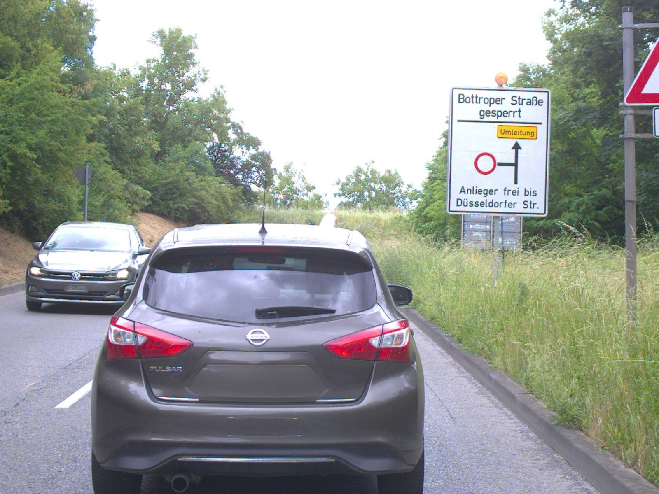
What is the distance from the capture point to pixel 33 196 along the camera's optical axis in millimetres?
36855

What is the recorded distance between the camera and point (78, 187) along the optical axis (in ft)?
126

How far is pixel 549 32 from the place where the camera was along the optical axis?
47565 millimetres

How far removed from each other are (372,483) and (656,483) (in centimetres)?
172

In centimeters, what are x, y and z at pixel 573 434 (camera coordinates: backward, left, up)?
(-973, -168, -129)

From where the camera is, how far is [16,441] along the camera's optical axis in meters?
9.77

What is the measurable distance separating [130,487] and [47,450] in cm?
225

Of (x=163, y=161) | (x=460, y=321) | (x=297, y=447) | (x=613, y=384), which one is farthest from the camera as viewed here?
(x=163, y=161)

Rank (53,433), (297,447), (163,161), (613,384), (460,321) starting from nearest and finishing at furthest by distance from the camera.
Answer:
(297,447)
(613,384)
(53,433)
(460,321)
(163,161)

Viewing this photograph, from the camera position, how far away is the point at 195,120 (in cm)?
7579

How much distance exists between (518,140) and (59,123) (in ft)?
51.6

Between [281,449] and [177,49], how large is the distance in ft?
240

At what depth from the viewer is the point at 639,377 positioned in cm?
869

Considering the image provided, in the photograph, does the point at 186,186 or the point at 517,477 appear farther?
the point at 186,186

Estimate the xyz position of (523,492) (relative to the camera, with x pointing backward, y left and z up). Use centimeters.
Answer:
(-825, -114, -143)

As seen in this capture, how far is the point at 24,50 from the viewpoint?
36.3m

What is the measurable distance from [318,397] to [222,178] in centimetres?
6687

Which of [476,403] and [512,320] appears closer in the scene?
[476,403]

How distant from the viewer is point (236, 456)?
22.5ft

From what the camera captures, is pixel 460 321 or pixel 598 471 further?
pixel 460 321

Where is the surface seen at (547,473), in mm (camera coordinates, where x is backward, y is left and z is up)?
(-8839, -1368, -1411)

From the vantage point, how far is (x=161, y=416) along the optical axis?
6868 mm

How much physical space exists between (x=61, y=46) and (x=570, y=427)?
2883 cm
